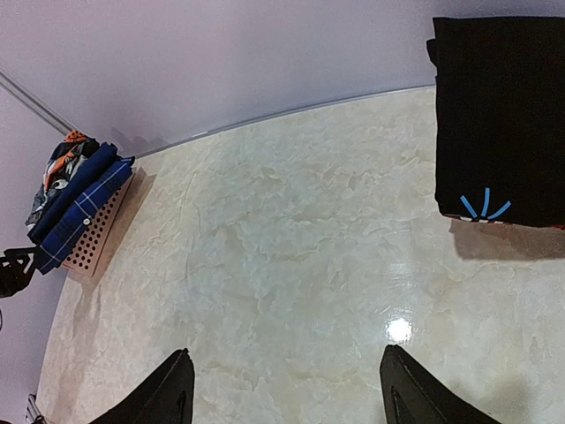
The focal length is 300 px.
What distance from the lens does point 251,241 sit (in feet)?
1.24

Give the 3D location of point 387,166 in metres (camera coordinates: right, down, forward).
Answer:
(0.118, -0.051, 0.329)

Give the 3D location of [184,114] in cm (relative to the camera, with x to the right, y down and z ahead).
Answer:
(-19.5, -19.0, 55.1)

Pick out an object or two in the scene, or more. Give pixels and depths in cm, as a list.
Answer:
- folded black garment (498, 115): 18.0 cm

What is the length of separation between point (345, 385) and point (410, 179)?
0.720ft

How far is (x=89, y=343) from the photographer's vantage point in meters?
0.46

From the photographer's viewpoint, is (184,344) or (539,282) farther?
(184,344)

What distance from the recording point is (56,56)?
1.430 feet

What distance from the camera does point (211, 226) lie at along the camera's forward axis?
42.7 centimetres

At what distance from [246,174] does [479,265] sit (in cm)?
33.1

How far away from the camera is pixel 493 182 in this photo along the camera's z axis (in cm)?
17.0

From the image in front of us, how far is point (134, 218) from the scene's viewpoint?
558mm

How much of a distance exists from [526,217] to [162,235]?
0.49 metres

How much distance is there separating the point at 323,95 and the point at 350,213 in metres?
0.22

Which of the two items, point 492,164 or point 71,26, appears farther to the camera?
point 71,26

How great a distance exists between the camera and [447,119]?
0.20m

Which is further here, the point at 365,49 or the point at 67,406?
the point at 67,406

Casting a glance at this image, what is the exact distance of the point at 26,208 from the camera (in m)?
0.59
